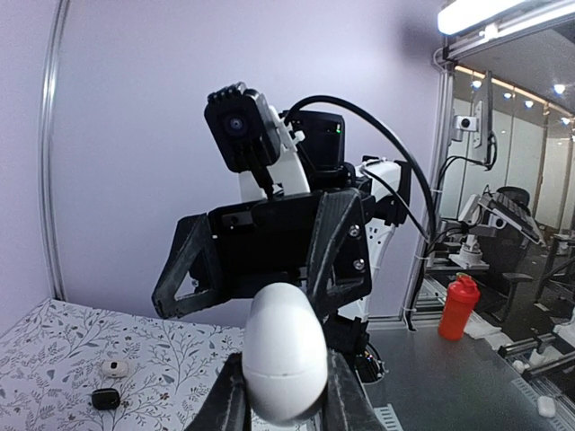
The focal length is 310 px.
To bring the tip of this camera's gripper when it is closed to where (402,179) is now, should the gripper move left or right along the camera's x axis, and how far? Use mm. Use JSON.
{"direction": "right", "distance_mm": 208}

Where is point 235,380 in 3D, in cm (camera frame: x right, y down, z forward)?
(-1.4, 4.8, 7.7)

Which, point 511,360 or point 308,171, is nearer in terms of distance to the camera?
point 308,171

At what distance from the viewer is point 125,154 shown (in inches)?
26.23

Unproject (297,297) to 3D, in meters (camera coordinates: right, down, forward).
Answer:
(0.004, 0.028, 0.095)

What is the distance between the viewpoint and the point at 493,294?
162.9 centimetres

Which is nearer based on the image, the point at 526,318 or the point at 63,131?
the point at 63,131

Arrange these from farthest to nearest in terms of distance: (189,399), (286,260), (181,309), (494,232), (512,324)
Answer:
(512,324)
(494,232)
(189,399)
(286,260)
(181,309)

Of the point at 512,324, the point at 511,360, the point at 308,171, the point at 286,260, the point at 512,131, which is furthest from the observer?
the point at 512,131

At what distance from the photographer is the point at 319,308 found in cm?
12.5

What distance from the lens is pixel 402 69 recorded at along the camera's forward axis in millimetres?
663

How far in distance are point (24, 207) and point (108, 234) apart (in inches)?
9.68

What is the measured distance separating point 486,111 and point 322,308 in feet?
2.126

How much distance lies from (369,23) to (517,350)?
0.928m

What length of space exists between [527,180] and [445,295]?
3.834m

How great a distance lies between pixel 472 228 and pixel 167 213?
808 millimetres

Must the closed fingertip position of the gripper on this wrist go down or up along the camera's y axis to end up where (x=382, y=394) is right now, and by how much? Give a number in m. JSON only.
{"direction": "down", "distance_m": 0.314}

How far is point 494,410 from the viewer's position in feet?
1.409

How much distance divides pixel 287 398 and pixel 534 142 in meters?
4.915

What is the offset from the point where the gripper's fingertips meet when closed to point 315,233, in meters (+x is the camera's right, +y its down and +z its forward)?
(0.015, -0.041, 0.061)

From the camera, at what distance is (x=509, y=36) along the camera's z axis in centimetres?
37.9

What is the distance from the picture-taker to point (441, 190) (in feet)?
2.348

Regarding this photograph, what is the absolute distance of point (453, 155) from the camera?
27.55 inches

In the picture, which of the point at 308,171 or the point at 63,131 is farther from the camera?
the point at 63,131

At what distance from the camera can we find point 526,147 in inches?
130.81

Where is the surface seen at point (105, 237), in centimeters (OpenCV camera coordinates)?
(-46.8, 6.8, 70.6)

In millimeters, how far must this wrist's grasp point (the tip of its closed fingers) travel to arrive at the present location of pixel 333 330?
479
